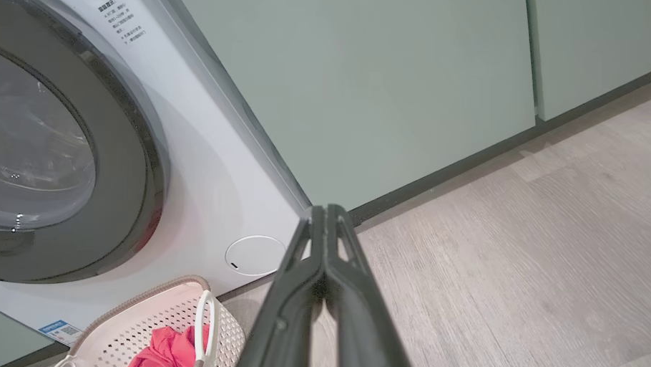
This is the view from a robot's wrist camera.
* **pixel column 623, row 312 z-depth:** 43.0 cm
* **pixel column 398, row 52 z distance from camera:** 49.8 cm
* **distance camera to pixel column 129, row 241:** 53.7 cm
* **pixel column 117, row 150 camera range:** 46.5 cm
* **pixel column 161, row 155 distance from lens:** 51.3 cm
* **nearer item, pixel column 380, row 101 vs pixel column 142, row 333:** pixel column 380, row 101
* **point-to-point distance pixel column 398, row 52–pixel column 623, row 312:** 44.8 cm
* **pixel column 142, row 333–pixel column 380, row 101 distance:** 61.3 cm
